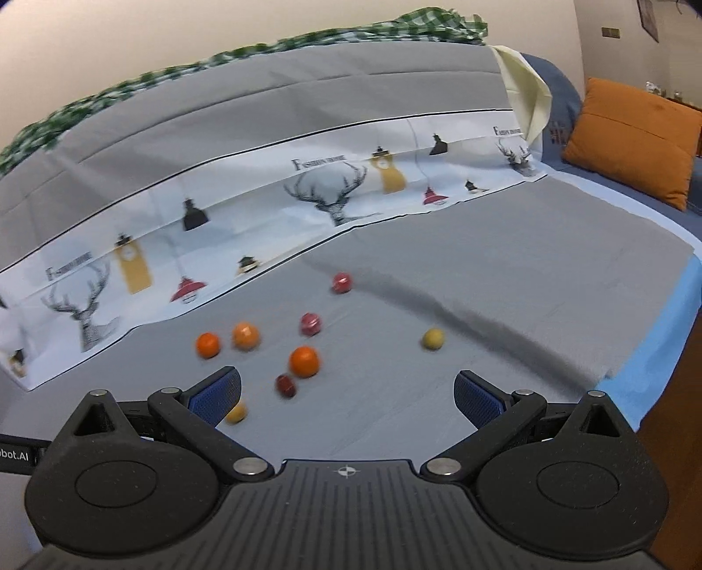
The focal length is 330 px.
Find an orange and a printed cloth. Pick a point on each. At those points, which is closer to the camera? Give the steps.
Orange: pixel (303, 361), depth ≈ 38.5 cm
Printed cloth: pixel (132, 263), depth ≈ 58.4 cm
Depths: 38.5 < 58.4
Answer: orange
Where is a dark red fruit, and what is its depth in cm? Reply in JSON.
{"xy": [285, 385], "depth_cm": 37.3}
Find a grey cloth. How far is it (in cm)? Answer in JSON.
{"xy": [505, 263], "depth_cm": 51.0}
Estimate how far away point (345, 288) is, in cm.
52.2
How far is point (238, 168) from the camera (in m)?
0.609
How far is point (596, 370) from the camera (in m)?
0.273
